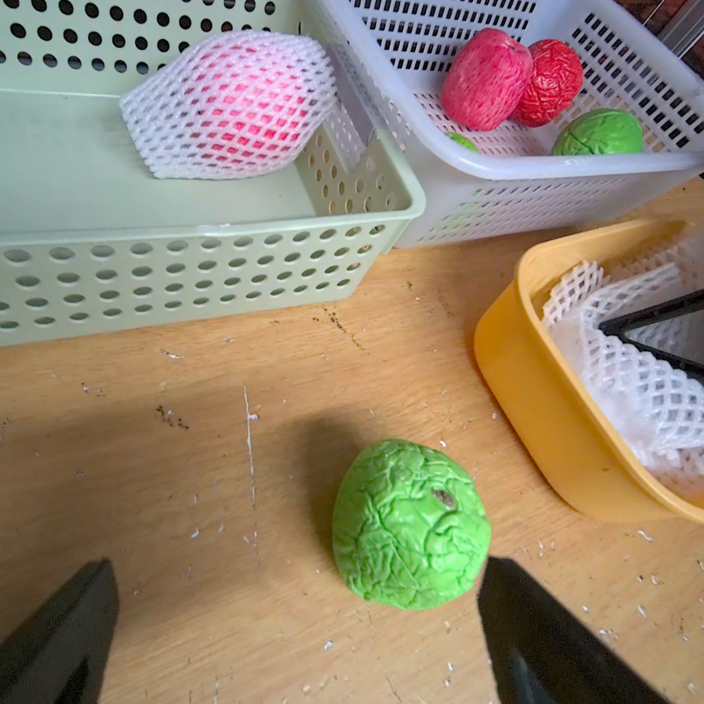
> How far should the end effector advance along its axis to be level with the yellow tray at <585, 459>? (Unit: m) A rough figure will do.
0.11
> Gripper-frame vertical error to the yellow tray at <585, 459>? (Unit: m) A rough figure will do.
down by 0.07
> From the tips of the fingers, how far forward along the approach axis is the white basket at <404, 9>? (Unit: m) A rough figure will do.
0.40
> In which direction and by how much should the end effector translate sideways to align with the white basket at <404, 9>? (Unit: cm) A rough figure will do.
right by 10
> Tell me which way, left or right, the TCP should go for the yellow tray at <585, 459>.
right
